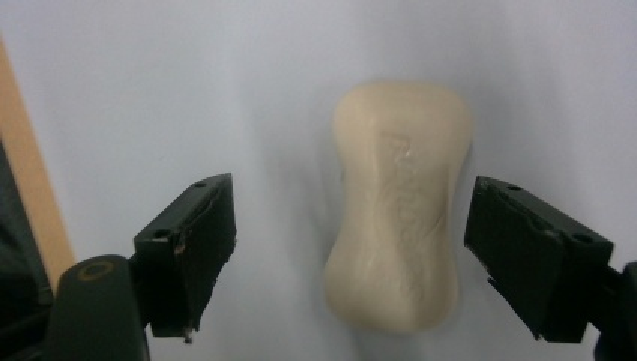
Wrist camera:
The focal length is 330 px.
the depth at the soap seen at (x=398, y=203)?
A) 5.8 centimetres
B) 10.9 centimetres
B
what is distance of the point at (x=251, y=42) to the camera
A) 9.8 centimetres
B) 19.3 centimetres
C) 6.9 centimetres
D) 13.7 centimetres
D
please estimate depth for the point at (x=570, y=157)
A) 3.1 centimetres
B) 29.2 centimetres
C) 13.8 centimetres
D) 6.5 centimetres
C
